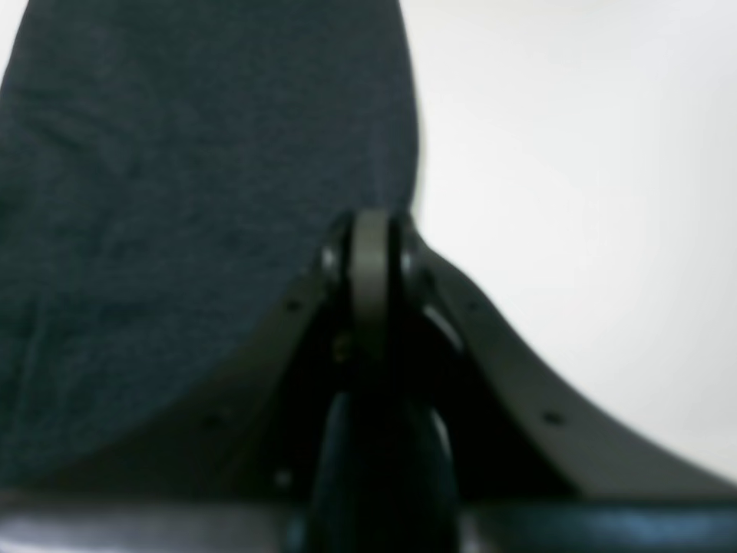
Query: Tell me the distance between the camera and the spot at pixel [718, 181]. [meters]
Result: 0.128
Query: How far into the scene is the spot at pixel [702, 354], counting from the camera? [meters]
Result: 0.114
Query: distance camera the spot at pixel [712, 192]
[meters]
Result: 0.127
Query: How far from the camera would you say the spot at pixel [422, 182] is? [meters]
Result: 0.135
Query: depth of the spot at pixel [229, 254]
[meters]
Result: 0.126
